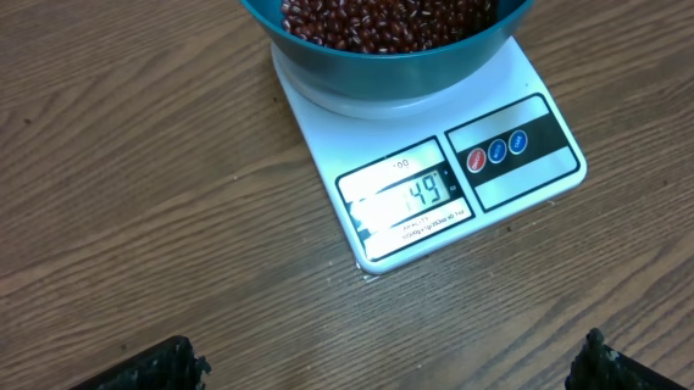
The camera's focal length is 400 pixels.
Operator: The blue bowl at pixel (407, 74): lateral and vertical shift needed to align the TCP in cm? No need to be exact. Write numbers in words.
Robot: One centimetre right and five centimetres up
